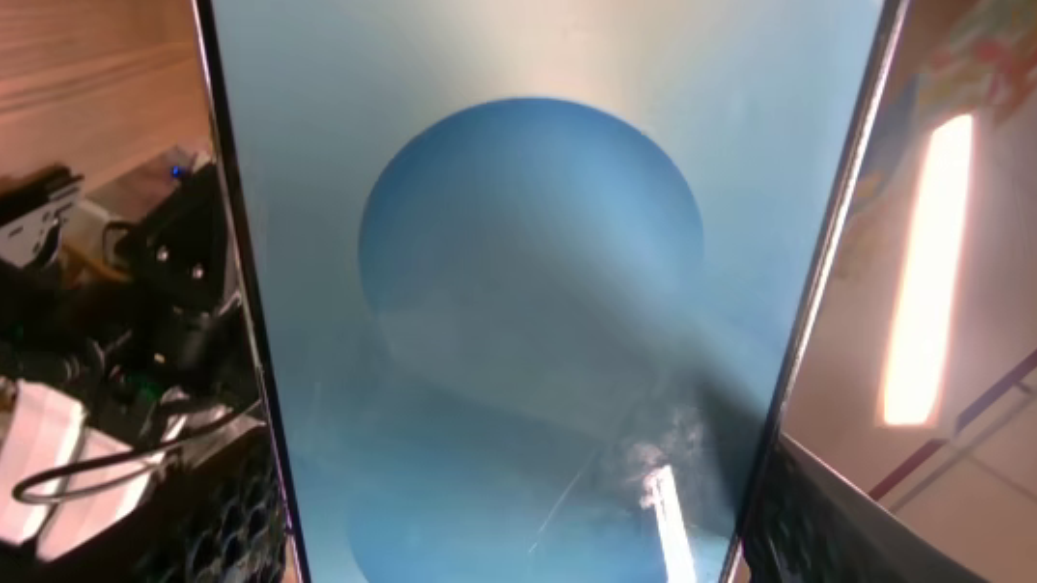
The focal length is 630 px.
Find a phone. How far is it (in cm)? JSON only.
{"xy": [545, 78], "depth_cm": 6.5}
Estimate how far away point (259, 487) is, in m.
0.081
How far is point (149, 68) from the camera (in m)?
0.607
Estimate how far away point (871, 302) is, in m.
2.743
